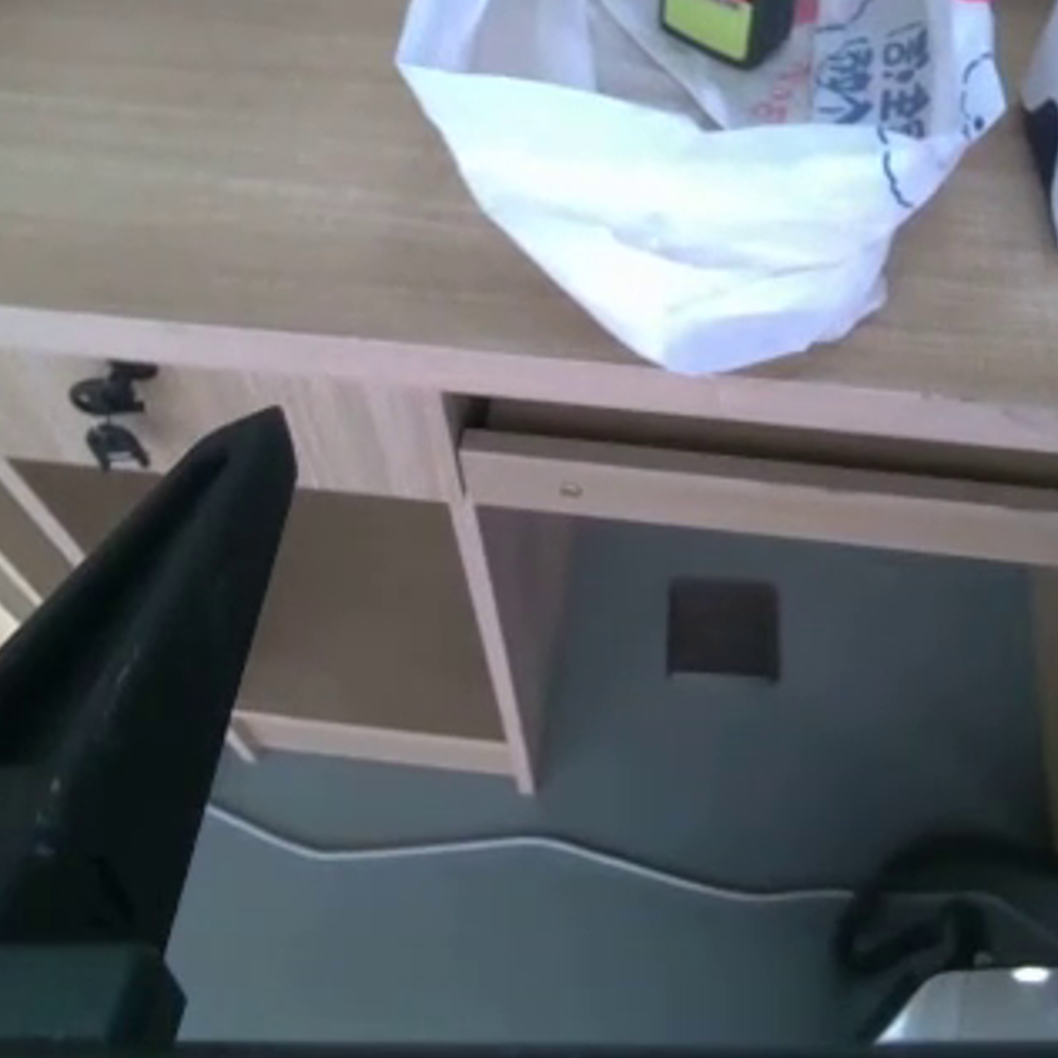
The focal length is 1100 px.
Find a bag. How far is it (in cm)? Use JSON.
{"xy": [681, 135], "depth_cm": 39.4}
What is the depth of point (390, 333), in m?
0.44
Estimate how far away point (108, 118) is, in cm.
51.2
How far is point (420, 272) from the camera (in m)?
0.46
